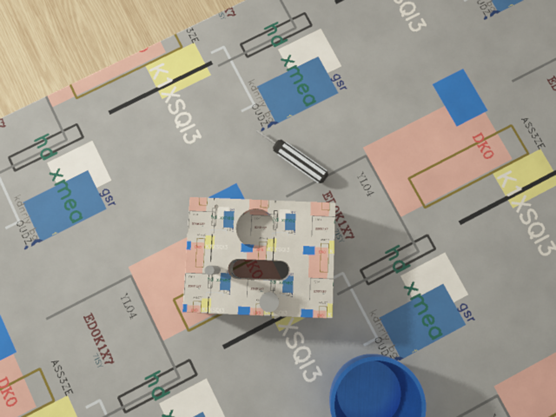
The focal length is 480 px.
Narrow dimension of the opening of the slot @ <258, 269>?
2.3 centimetres
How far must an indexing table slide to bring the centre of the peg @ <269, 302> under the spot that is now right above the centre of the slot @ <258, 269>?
3.8 centimetres
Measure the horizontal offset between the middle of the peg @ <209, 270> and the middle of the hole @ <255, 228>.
6.6 centimetres
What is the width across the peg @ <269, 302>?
2.2 centimetres
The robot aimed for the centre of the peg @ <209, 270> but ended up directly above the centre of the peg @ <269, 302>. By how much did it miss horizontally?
7.0 centimetres
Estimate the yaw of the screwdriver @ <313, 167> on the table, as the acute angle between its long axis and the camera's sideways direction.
36 degrees
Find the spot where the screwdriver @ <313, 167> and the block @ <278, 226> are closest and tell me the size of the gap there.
3.1 centimetres
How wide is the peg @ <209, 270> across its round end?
1.0 centimetres
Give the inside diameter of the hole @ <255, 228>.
4.6 centimetres
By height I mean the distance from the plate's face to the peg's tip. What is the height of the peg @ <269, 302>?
1.4 centimetres
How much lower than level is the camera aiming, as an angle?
83 degrees
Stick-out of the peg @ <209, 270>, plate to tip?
5.6 centimetres
